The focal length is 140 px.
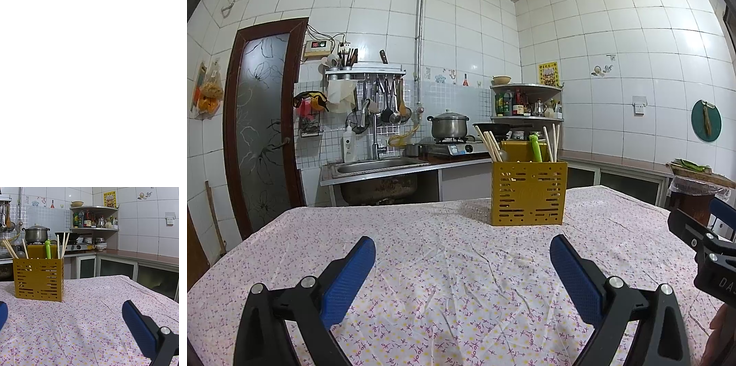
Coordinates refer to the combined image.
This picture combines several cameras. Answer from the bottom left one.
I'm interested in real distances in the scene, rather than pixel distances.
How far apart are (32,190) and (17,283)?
162.1cm

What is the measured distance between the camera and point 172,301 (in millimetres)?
392

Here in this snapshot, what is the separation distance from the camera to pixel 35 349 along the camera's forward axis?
21.2 centimetres

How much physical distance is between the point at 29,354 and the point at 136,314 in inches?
7.90

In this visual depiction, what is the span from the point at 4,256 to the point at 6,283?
0.842 m

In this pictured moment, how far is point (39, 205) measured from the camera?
1.581 metres

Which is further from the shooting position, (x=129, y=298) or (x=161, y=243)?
(x=161, y=243)

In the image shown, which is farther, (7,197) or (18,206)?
(18,206)

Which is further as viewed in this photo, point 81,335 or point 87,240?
point 87,240

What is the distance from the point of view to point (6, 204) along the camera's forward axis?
120.3 cm

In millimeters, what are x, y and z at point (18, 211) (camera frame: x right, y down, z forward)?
(-844, -784, 1392)

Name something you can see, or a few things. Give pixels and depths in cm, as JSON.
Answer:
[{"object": "green-handled utensil", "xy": [48, 248], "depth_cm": 42.4}]

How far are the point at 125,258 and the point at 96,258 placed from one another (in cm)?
40.6

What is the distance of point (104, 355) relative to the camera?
216mm

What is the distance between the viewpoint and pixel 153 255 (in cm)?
156.0

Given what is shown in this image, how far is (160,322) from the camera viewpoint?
299 millimetres

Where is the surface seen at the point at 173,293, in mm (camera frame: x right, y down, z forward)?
(819, 179, 1158)

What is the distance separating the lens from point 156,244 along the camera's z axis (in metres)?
1.684
